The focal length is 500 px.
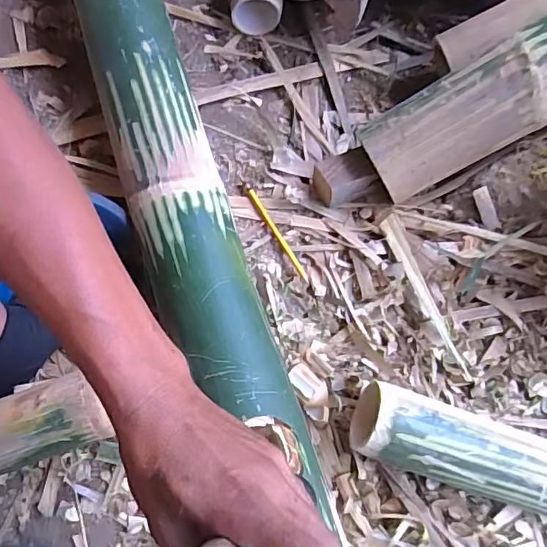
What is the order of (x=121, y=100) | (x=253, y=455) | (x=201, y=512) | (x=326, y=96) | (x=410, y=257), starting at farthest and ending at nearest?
(x=326, y=96)
(x=410, y=257)
(x=121, y=100)
(x=253, y=455)
(x=201, y=512)

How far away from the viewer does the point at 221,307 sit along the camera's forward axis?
48.9cm

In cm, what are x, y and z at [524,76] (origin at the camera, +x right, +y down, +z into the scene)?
(26.3, -20.7, 56.5)

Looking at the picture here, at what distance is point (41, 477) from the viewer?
51.2 cm

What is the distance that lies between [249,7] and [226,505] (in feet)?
2.17

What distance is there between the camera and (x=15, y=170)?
238 mm

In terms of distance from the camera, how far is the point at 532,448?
511 mm

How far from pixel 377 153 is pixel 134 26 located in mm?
308

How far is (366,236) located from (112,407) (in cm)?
44.7

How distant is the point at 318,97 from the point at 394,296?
30.4cm

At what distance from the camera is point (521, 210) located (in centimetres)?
65.0

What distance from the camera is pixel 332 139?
0.70 meters

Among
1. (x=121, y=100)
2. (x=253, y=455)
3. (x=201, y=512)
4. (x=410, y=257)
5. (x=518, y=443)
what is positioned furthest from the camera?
(x=410, y=257)

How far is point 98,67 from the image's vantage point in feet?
1.89

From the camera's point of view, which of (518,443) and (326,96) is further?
(326,96)

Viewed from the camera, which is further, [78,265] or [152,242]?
[152,242]

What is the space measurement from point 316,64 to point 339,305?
353 millimetres

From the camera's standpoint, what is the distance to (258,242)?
2.072ft

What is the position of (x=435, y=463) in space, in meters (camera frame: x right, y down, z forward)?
(0.155, 0.183, 0.488)

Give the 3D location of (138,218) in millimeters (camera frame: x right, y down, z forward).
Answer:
(-145, -58, 528)

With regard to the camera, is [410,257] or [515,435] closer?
[515,435]

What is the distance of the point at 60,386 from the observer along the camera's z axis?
1.567ft

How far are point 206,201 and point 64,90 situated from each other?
12.59 inches
